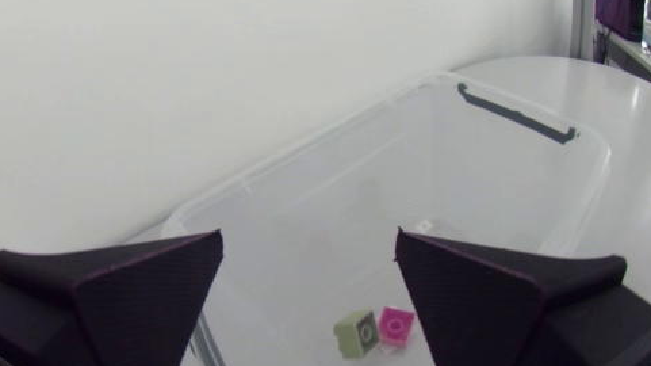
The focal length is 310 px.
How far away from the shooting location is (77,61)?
284 mm

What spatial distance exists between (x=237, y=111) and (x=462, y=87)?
1.086 ft

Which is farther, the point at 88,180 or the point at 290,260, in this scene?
the point at 88,180

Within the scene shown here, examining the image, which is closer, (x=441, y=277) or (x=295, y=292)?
(x=441, y=277)

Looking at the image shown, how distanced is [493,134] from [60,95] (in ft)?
1.718

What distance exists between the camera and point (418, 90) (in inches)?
10.51

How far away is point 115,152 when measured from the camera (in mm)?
376

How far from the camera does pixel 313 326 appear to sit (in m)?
0.294

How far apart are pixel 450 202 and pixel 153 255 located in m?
0.335

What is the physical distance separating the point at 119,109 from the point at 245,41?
0.209 m

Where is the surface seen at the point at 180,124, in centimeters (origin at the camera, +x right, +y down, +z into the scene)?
(-21.4, -8.5, 41.3)

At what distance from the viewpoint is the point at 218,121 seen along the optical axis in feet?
1.458

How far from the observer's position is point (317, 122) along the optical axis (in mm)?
542

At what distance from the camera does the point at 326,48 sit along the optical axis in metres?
0.477

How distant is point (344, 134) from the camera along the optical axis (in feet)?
0.792

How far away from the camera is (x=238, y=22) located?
38.2cm

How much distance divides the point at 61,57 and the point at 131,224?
294 mm

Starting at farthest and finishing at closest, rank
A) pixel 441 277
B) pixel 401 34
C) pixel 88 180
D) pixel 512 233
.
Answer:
pixel 401 34 > pixel 88 180 > pixel 512 233 > pixel 441 277

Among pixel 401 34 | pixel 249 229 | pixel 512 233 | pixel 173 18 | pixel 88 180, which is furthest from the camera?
pixel 401 34

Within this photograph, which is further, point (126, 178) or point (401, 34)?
point (401, 34)

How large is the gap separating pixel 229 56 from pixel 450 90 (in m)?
0.307

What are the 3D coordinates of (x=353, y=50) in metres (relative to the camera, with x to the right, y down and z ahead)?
(0.052, -0.232, 0.505)

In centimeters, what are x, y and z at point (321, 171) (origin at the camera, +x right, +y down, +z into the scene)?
(-0.3, -0.9, 24.1)
